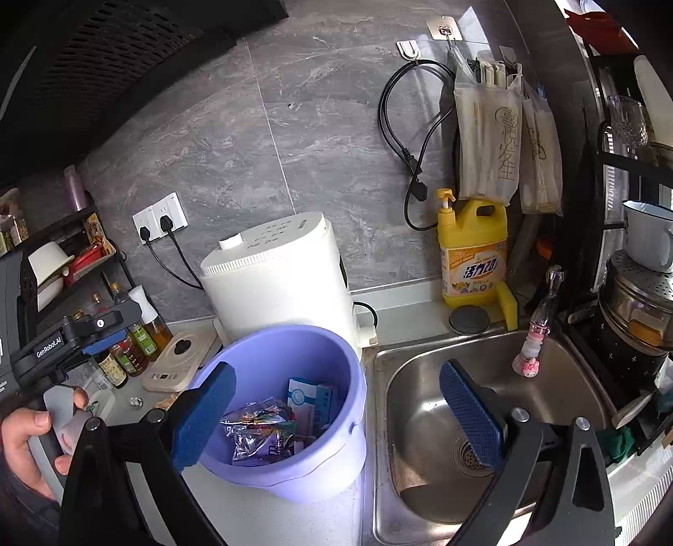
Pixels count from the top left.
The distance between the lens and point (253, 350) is 30.8 centimetres.
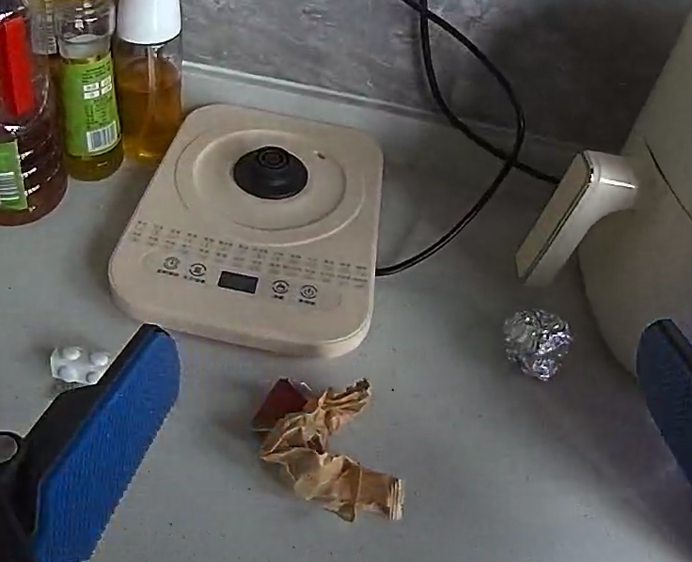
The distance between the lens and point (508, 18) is 41.0 centimetres.
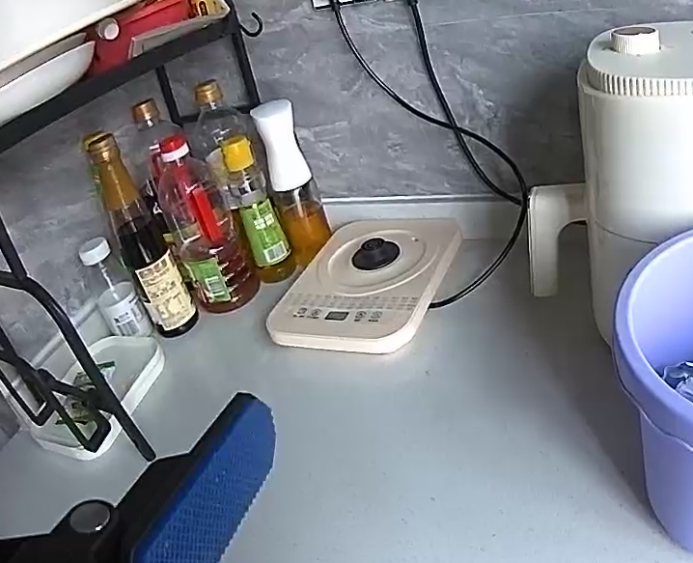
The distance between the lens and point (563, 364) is 49.1 centimetres.
